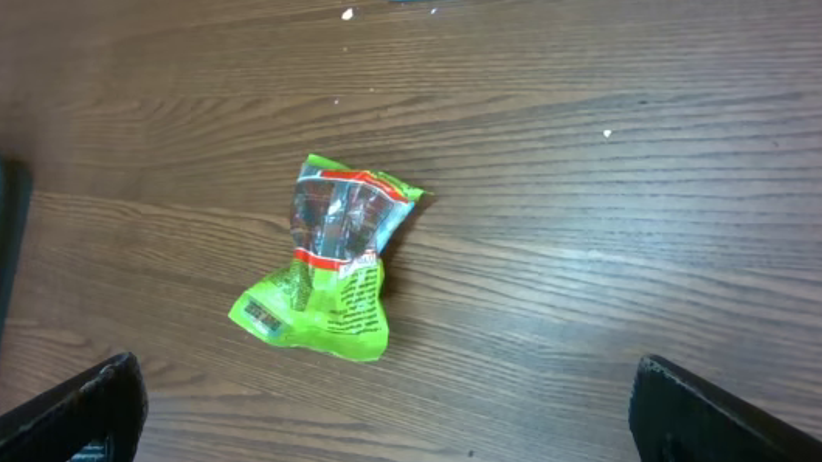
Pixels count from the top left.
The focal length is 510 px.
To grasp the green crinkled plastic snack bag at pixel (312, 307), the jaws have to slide left.
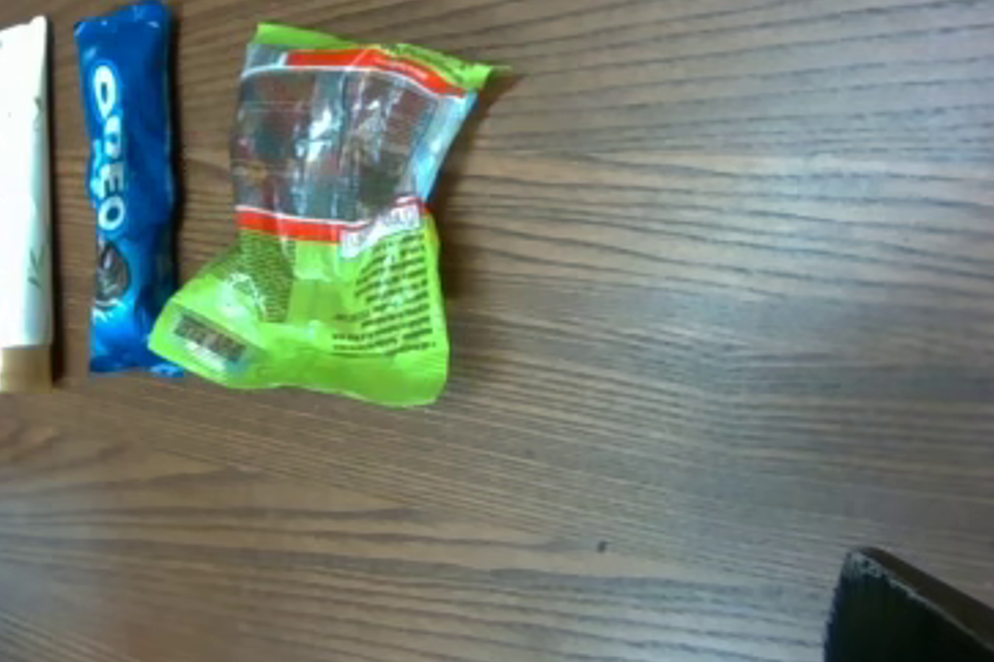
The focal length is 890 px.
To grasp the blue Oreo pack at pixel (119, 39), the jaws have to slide left.
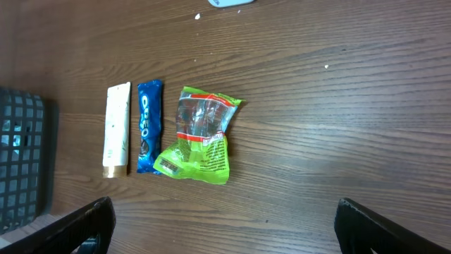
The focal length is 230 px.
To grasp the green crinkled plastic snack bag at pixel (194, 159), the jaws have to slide left.
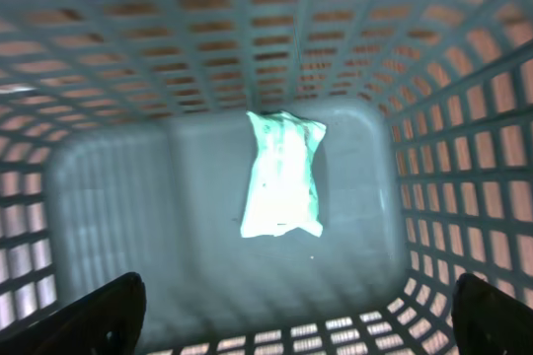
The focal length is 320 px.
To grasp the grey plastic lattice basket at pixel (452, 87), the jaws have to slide right.
